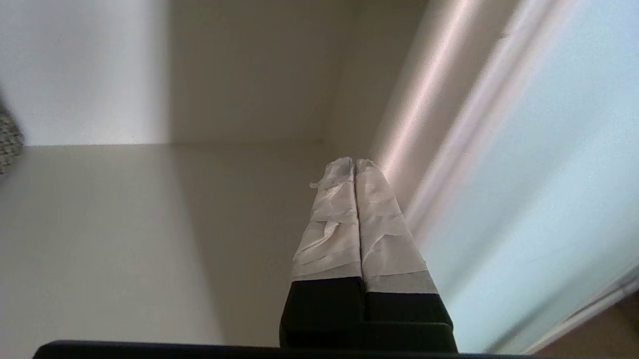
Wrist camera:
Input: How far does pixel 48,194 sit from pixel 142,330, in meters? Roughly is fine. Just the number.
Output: 0.30
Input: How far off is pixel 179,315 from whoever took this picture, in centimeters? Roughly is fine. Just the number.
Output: 40
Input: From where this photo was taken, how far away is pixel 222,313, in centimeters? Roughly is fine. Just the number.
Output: 42
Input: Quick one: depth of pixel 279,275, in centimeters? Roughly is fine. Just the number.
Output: 50
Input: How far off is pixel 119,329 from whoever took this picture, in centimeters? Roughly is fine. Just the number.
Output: 37
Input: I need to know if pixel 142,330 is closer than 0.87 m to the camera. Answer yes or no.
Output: Yes
